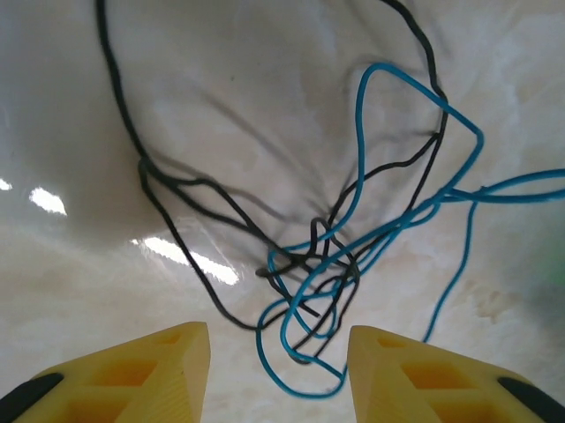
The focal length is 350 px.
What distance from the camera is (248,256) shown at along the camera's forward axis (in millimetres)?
122

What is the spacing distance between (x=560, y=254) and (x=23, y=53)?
0.933 ft

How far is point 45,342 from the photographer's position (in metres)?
0.11

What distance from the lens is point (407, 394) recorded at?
0.06 meters

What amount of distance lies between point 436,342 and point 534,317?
10.7 cm

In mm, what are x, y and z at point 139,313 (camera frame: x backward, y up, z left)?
(-118, -34, 47)

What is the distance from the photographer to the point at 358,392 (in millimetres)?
85

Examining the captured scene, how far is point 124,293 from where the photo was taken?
11.1cm

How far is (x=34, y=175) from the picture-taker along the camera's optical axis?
0.08m

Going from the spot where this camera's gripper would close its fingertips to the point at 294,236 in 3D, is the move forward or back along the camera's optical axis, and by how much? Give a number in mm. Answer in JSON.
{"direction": "forward", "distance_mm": 32}

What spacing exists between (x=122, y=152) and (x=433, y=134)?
10.3 cm

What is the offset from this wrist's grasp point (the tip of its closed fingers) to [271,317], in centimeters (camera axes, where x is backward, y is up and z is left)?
(-5.2, -0.9, 0.3)

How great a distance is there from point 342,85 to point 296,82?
0.01 m

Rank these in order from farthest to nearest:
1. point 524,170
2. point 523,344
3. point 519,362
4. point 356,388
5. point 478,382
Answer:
point 519,362, point 523,344, point 524,170, point 356,388, point 478,382

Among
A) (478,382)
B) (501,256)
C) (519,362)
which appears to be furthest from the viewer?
(519,362)

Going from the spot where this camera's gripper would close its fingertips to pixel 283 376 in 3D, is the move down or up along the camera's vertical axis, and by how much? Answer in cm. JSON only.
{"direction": "down", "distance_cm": 4.8}

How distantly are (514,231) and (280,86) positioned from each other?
16.0 cm

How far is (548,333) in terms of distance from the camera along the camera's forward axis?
0.996ft

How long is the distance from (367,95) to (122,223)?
82 millimetres

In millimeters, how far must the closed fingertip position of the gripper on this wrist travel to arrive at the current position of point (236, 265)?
37

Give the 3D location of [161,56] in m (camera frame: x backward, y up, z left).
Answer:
(-0.080, 0.036, 0.026)

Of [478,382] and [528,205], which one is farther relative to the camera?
[528,205]

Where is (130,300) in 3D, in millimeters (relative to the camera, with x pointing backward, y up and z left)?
(-114, -29, 48)

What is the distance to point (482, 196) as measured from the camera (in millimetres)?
153

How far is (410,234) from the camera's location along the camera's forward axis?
0.494ft

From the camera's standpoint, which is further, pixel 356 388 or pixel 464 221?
pixel 464 221

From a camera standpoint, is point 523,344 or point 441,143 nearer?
point 441,143
